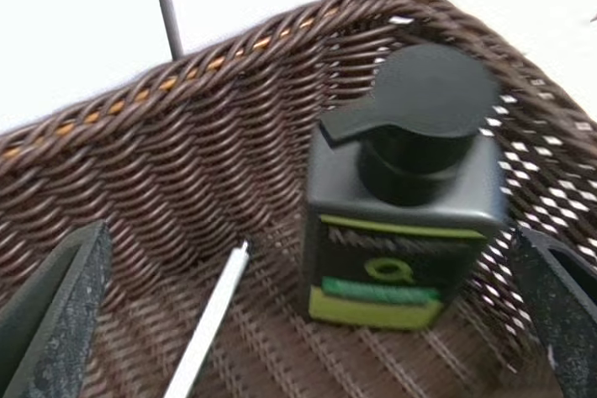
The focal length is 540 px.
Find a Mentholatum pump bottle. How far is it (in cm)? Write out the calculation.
Pixel: (407, 204)
Edges: (308, 181), (500, 191)
Apparent size = √((500 − 308)² + (191 − 181)²) = 192 px
Physical size ≈ 5.8 cm
Distance = focal length × physical size ÷ apparent size = 540 × 5.8 ÷ 192 = 16.3 cm
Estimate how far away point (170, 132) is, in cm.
21.5
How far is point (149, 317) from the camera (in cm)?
26.6
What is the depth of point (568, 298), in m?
0.099
